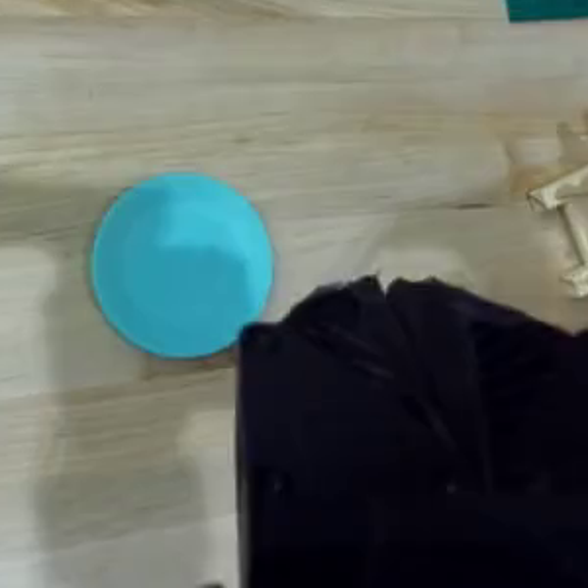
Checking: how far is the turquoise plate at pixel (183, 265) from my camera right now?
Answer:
17.7 inches
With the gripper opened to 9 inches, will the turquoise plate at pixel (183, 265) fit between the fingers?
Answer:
Yes
